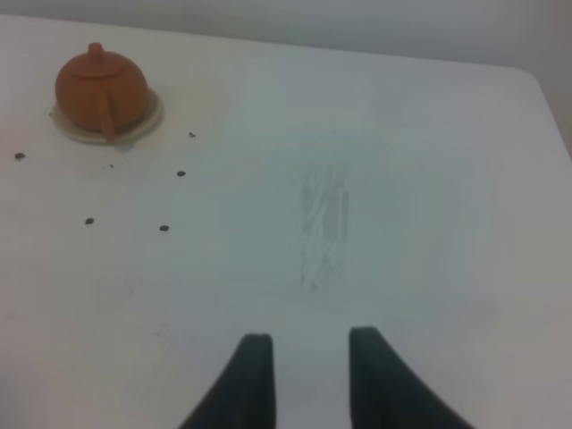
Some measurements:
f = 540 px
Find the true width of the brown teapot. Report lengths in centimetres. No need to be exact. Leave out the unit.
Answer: 8
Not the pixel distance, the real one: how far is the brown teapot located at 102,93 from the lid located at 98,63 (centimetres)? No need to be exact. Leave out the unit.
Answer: 3
